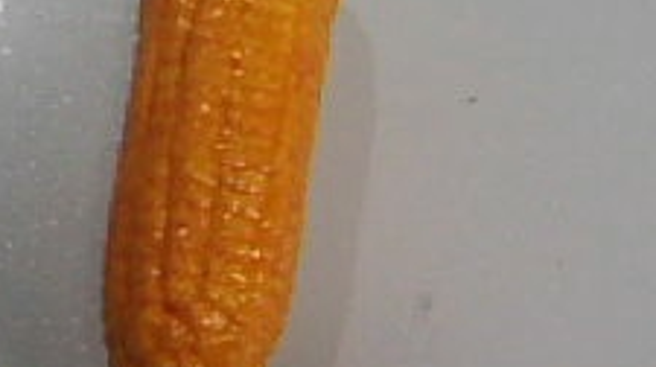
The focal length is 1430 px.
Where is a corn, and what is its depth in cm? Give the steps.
Pixel: (223, 170)
Edge pixels: (126, 128), (317, 153)
Size in the image = √((317 - 126)² + (153 - 128)²) = 193 px
True size ≈ 4.0 cm
Distance = focal length · true size / size in the image = 1430 · 4.0 / 193 = 29.6 cm
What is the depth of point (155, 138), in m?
0.287
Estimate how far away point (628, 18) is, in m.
0.350
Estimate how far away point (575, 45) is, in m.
0.346
